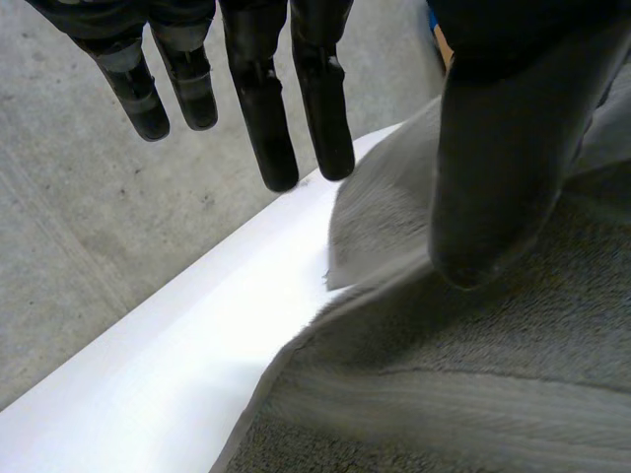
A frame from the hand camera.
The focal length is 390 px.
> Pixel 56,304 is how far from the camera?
50.7 cm
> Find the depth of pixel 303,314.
31.0 cm
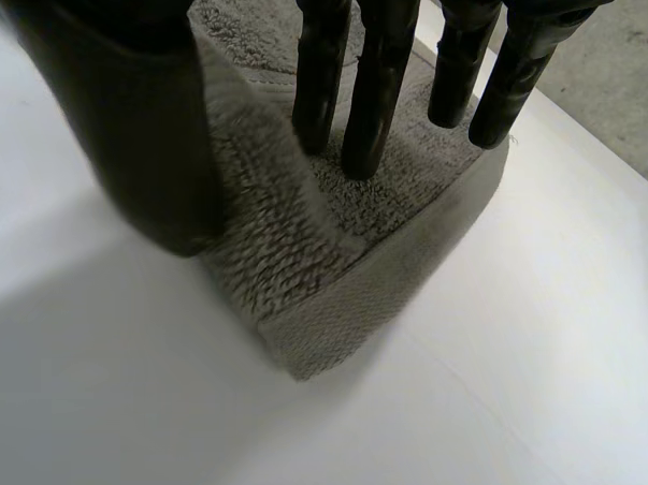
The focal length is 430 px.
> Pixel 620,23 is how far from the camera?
49.2 cm
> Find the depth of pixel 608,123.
53.7 cm
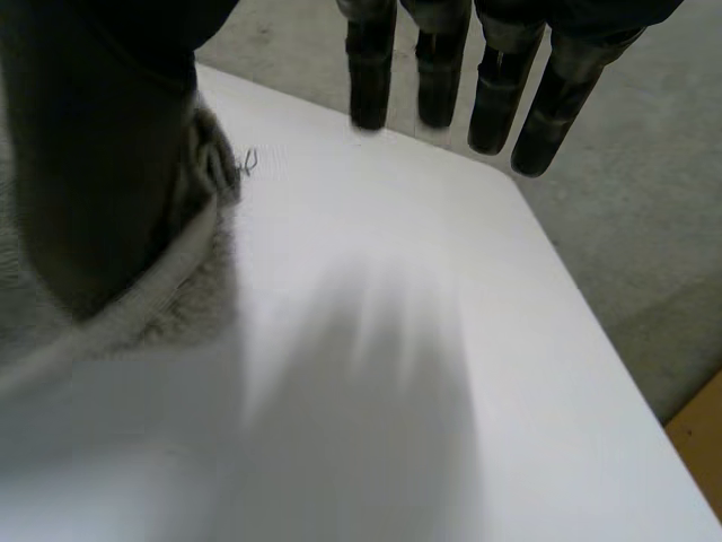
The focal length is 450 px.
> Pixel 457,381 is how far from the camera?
25.9 cm
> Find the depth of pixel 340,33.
67.1 cm
